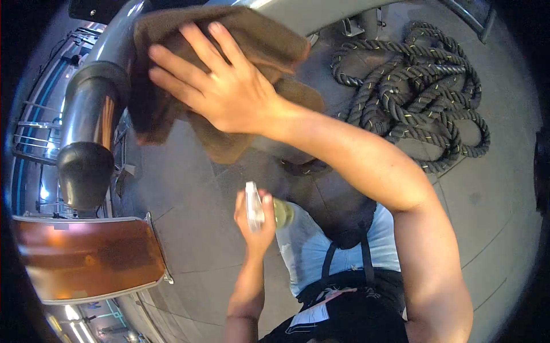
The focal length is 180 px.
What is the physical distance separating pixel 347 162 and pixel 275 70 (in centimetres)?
14.0

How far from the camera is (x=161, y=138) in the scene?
7.21 inches

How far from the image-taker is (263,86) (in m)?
0.195

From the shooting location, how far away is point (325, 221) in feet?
2.250

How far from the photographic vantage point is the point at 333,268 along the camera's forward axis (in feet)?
1.469

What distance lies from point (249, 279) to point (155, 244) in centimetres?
140.6

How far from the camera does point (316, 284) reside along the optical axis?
1.451 ft

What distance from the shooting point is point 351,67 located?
0.669 m

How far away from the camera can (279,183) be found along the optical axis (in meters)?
0.802

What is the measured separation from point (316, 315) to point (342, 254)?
0.275 meters

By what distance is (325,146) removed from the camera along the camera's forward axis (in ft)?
0.688

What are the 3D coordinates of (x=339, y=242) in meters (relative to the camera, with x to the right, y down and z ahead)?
(0.243, 0.282, 0.629)

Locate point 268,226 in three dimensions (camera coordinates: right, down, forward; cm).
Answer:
(-1.7, 10.2, 31.4)

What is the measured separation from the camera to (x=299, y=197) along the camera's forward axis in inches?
29.86

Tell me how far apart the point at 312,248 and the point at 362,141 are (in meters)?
0.447

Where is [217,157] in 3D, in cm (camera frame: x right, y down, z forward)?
(-10.5, -2.3, 29.3)
